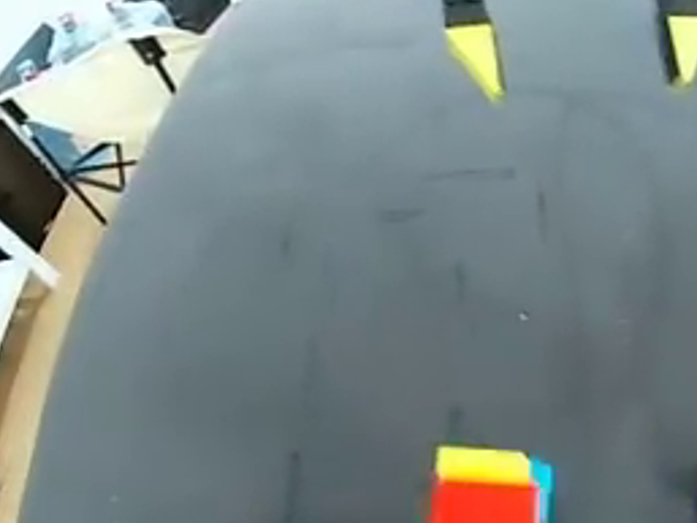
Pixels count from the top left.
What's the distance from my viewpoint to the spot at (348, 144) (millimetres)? Roughly 427 mm.
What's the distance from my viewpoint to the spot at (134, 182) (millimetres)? Roughly 488 mm.
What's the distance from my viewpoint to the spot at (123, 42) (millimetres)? Roughly 1009 mm.
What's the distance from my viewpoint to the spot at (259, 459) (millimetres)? Roughly 301 mm.
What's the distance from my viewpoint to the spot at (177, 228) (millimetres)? Roughly 431 mm.
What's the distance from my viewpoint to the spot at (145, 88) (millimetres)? Roughly 1133 mm.
